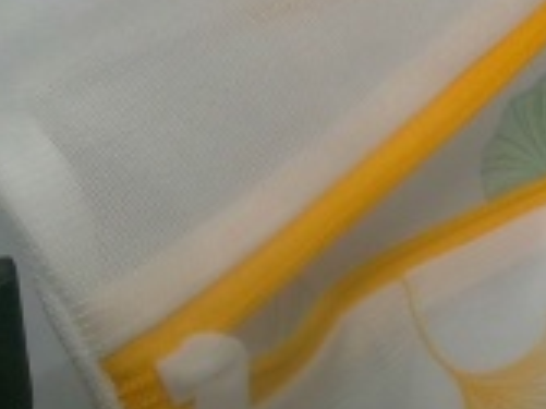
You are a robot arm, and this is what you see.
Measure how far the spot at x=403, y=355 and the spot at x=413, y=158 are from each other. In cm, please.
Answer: 4.4
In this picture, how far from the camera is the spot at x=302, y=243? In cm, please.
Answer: 14.4
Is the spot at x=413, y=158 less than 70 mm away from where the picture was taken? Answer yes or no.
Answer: no
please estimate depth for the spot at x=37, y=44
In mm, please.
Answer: 152
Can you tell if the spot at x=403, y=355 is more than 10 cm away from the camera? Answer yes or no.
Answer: yes
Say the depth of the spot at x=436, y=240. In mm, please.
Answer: 160
